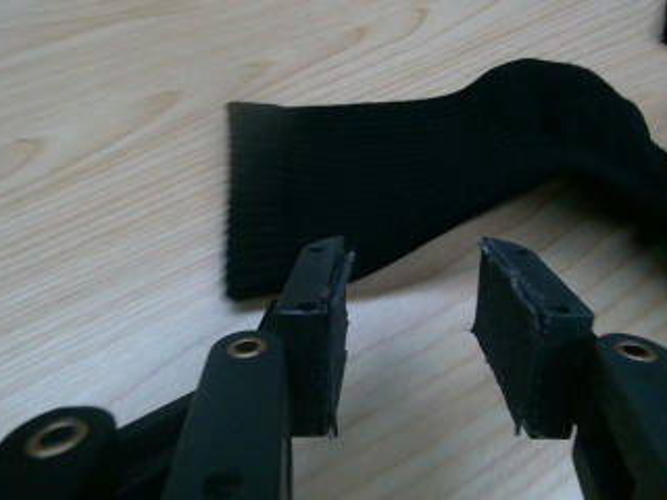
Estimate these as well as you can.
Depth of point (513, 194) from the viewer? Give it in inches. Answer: 5.8 inches.
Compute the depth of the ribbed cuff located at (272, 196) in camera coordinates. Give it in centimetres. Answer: 14.2 centimetres.
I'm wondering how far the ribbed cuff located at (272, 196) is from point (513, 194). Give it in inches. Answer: 3.1 inches.
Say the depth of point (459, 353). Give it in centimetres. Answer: 12.9 centimetres.
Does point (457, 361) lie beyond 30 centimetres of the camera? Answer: No.
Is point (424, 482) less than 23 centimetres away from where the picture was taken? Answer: Yes.
